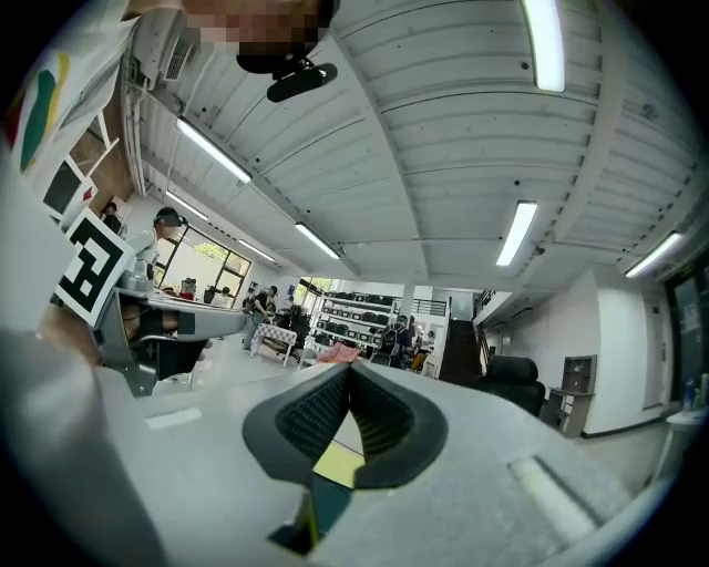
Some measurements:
sensor-to-spot at pixel (208, 330) distance ... 0.11 m.
nearer to lens (the spot at pixel (428, 296) / the spot at pixel (397, 277)) ... The spot at pixel (397, 277).
the spot at pixel (199, 272) z-depth ... 4.02 m.
the spot at pixel (502, 330)/the spot at pixel (490, 389) farther from lens ... The spot at pixel (502, 330).
measured depth of the spot at pixel (347, 264) ... 4.05 m.
